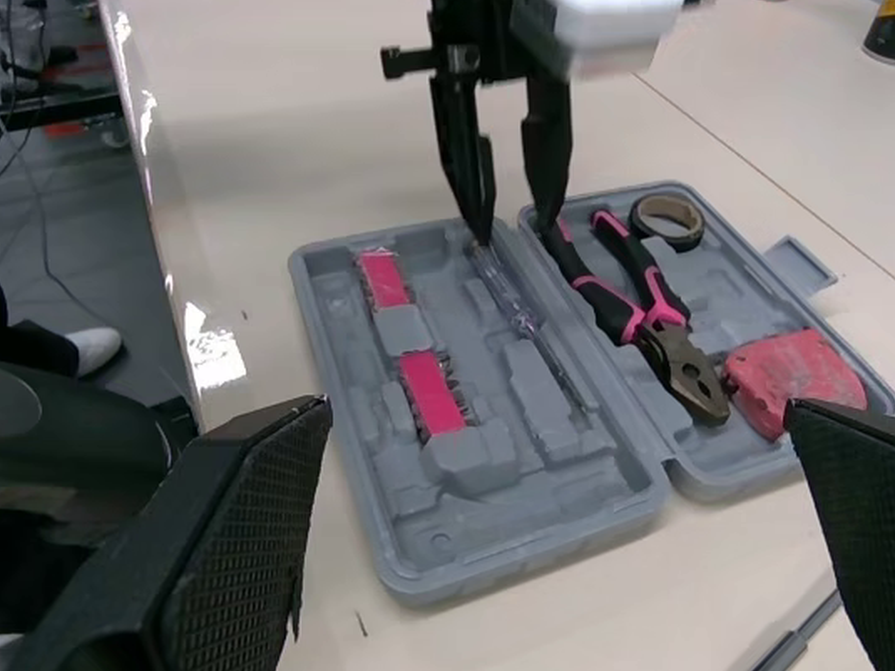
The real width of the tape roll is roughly 4.4cm.
